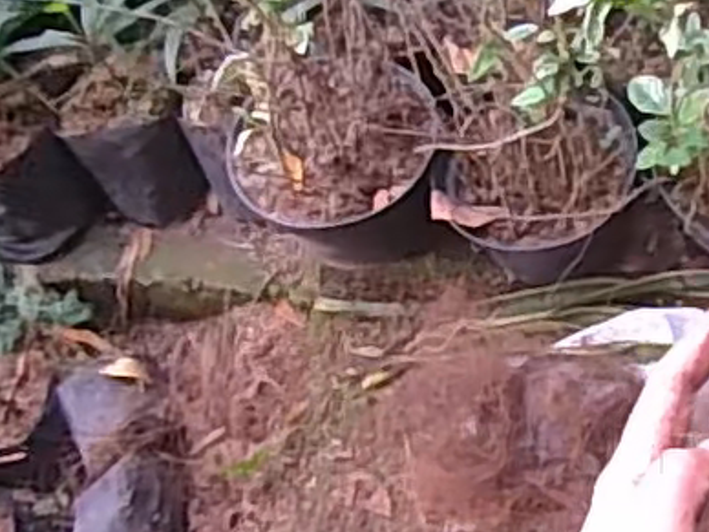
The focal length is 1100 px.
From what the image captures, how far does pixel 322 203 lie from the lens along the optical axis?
0.946 metres

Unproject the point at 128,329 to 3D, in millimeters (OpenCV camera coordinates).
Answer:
(-238, 69, 1252)

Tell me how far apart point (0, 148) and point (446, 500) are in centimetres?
57.5

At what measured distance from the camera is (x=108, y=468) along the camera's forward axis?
1.135 m

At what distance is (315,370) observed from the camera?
109.8cm

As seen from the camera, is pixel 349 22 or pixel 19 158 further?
pixel 19 158

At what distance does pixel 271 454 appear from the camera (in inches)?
42.98

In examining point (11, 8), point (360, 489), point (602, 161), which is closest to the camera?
point (602, 161)

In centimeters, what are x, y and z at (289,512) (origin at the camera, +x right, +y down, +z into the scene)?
(-5.7, 22.8, 104.6)

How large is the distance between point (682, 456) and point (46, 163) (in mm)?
954

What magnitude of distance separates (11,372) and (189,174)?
0.276 m

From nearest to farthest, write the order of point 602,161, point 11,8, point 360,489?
1. point 602,161
2. point 360,489
3. point 11,8

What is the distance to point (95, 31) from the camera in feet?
3.675

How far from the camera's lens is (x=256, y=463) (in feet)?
3.637

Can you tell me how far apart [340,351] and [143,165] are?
0.896ft

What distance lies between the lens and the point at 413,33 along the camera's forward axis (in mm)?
938

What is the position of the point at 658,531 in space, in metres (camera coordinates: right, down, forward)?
(0.083, 0.073, 0.295)

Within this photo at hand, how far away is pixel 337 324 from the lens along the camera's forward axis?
1091mm

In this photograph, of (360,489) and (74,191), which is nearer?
(360,489)

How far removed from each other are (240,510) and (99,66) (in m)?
0.458

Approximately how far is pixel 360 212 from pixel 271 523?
0.319m

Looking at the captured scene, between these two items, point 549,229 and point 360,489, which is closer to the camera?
point 549,229

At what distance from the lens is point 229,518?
1107mm
